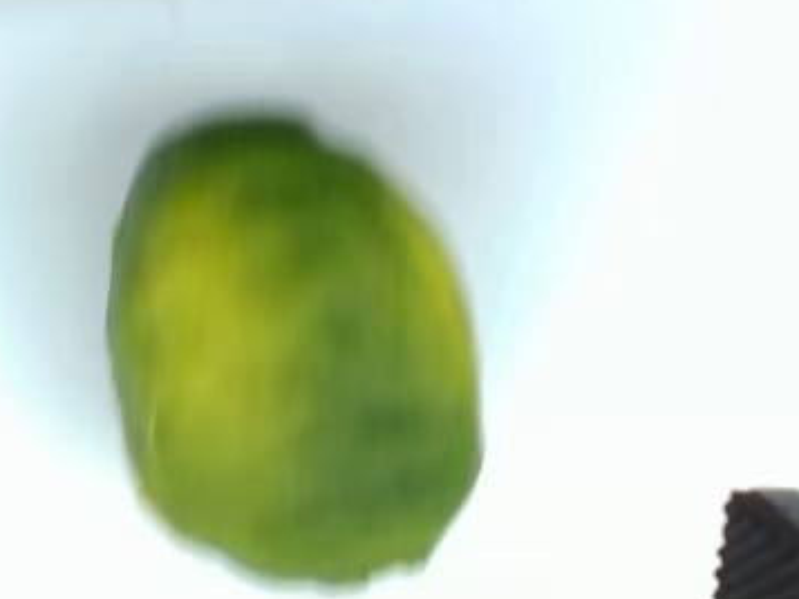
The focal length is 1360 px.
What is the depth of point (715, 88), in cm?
26.2
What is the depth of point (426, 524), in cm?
20.6
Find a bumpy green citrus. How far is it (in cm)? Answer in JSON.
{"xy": [292, 340], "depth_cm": 19.6}
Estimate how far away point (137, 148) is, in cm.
24.7
